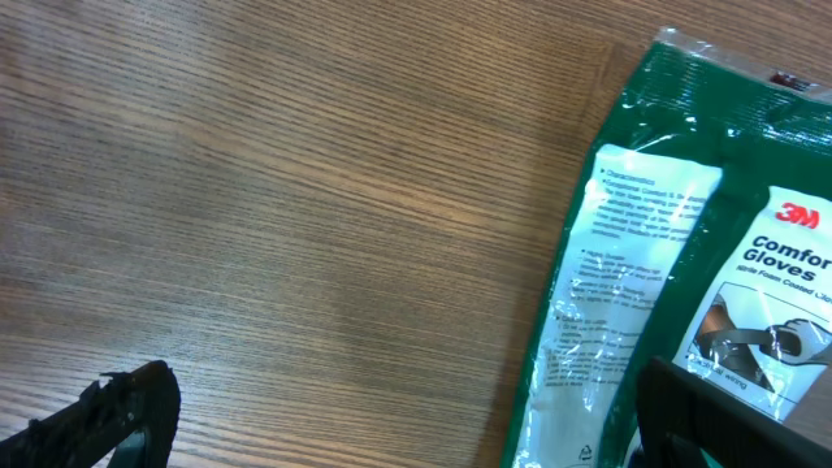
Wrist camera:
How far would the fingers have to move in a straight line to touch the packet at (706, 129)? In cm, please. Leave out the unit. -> 17.7
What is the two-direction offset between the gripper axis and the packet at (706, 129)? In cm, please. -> 12.9 to the right, 3.3 up
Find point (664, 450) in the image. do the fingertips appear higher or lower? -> higher
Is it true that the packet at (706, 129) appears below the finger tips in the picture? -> no
